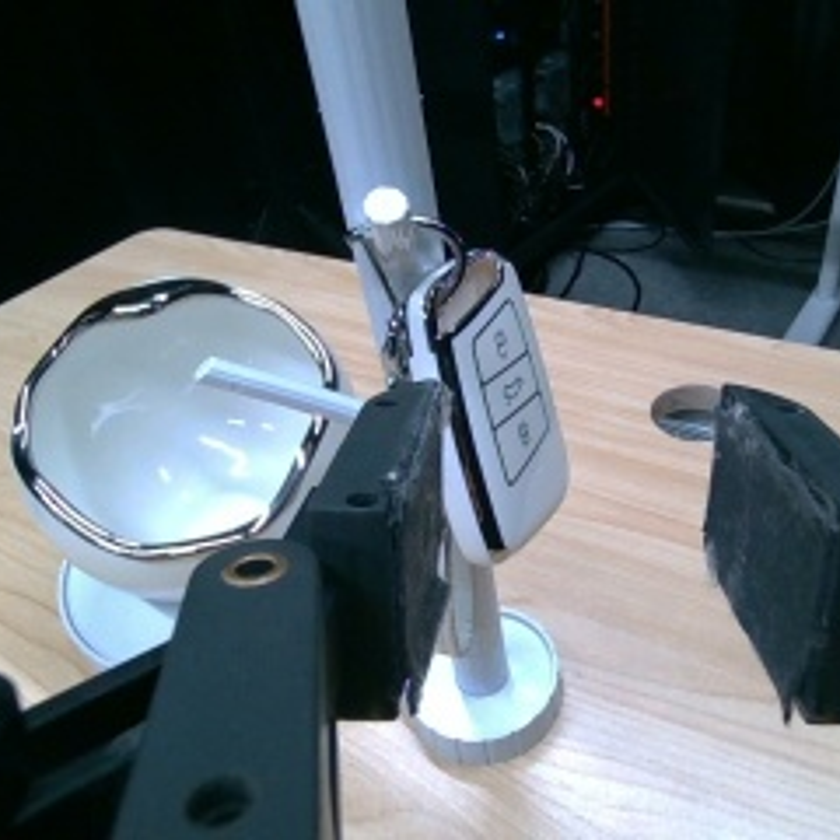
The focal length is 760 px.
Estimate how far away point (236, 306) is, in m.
0.322
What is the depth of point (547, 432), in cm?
18.6
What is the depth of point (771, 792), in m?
0.253
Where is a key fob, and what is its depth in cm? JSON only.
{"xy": [474, 344], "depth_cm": 16.6}
